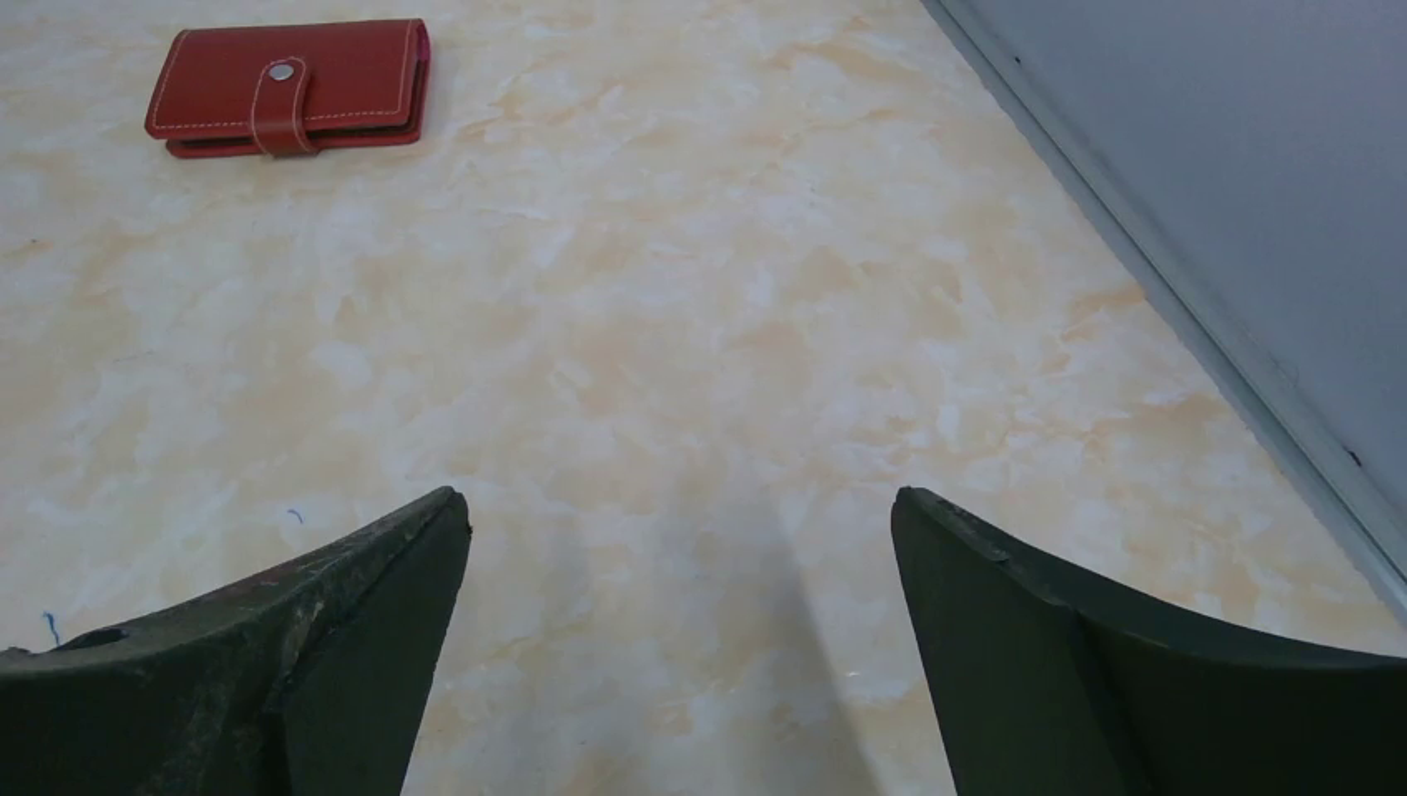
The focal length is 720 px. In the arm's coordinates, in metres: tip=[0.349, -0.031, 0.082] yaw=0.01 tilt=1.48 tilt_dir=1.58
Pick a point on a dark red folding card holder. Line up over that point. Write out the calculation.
Dark red folding card holder: at (296, 90)
Going straight down, the gripper lands at: (688, 614)
Offset right in the picture ≈ -0.163 m
Offset up in the picture ≈ 0.207 m
Picture right, in the arm's axes = (cos(yaw), sin(yaw)) = (cos(0.01), sin(0.01)) = (1.000, 0.010)
Picture up, in the arm's axes = (-sin(yaw), cos(yaw)) = (-0.010, 1.000)
Move = offset right * picture right + offset up * picture up = -0.163 * (1.000, 0.010) + 0.207 * (-0.010, 1.000) = (-0.165, 0.205) m
Target = tip + move = (0.349, -0.031) + (-0.165, 0.205) = (0.184, 0.174) m
Length of the move = sqrt((-0.165)^2 + 0.205^2) = 0.263 m
Lined up before the move (within 0.02 m)? 0.263 >= 0.02, so no
